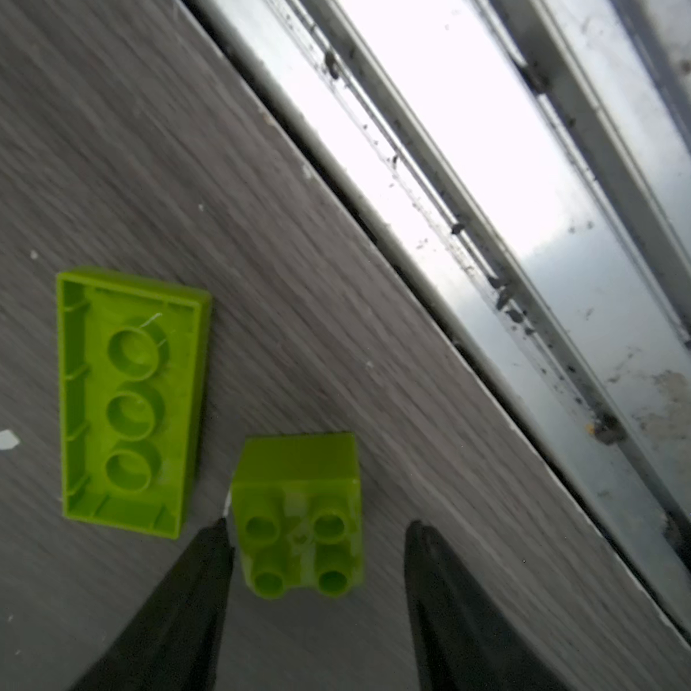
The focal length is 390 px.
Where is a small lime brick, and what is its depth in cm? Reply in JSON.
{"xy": [298, 515], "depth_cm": 9.4}
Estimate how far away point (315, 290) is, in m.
0.097
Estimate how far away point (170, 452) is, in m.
0.104
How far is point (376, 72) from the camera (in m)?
0.082
